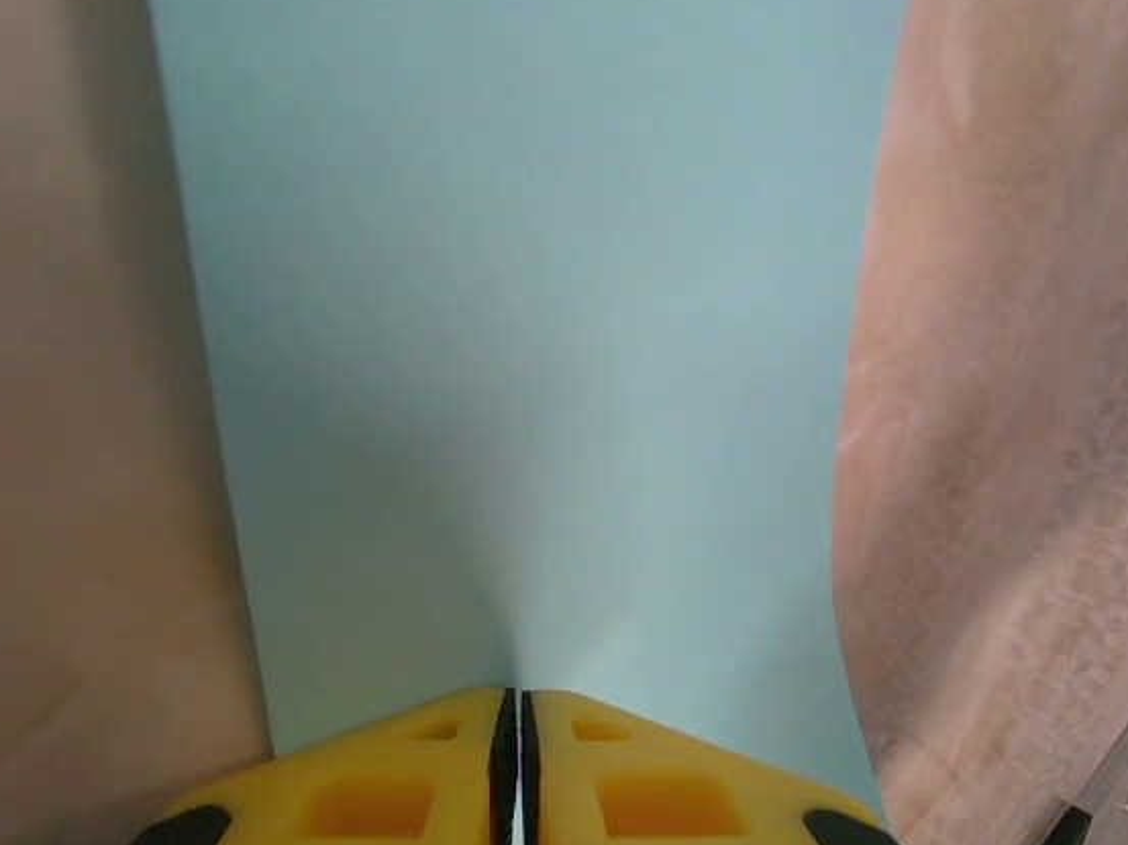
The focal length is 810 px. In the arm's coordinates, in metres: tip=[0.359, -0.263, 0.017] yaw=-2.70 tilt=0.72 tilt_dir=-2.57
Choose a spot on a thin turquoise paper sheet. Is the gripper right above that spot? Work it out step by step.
Thin turquoise paper sheet: at (525, 192)
Going straight down, the gripper lands at: (504, 717)
Offset right in the picture ≈ 0.001 m
Offset up in the picture ≈ 0.060 m
Picture right, in the arm's axes = (cos(yaw), sin(yaw)) = (cos(-2.70), sin(-2.70)) = (-0.904, -0.427)
Picture up, in the arm's axes = (-sin(yaw), cos(yaw)) = (0.427, -0.904)
Move = offset right × picture right + offset up × picture up = 0.001 × (-0.904, -0.427) + 0.060 × (0.427, -0.904) = (0.025, -0.055) m
Target = tip + move = (0.359, -0.263) + (0.025, -0.055) = (0.384, -0.318) m
Distance to move = √(0.025² + (-0.055)²) = 0.060 m
Lined up (within 0.02 m)? 0.060 ≥ 0.02, so no
